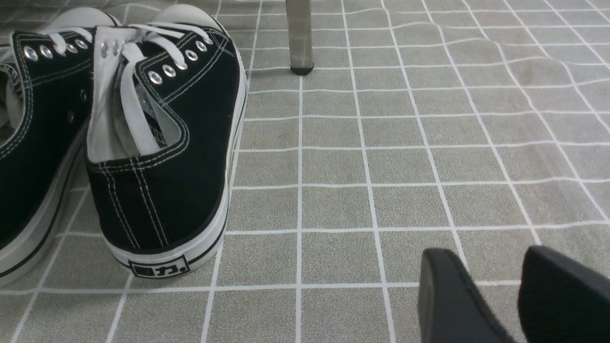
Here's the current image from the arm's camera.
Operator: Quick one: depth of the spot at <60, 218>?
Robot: The range from the camera to the spot at <60, 218> is 0.324 m.
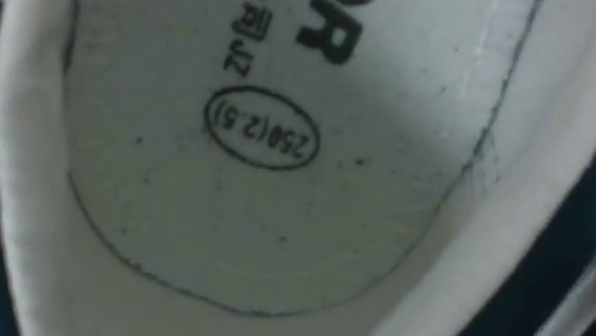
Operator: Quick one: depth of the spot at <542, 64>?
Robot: The range from the camera to the spot at <542, 64> is 0.116 m.
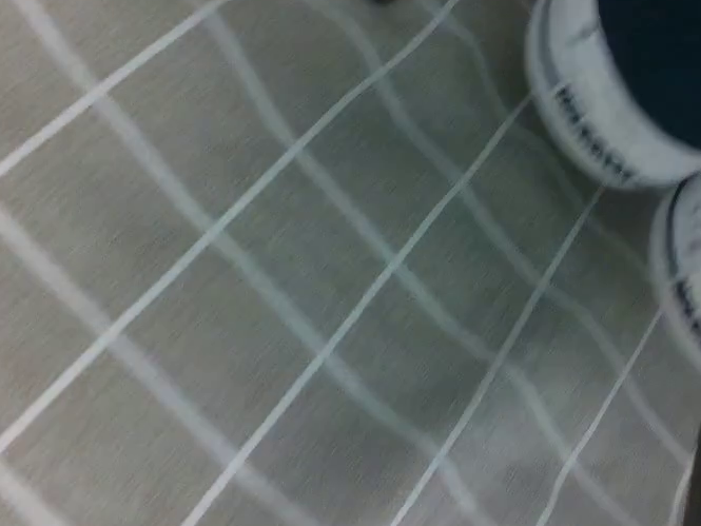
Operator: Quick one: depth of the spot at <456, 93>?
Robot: The range from the camera to the spot at <456, 93> is 0.338 m.
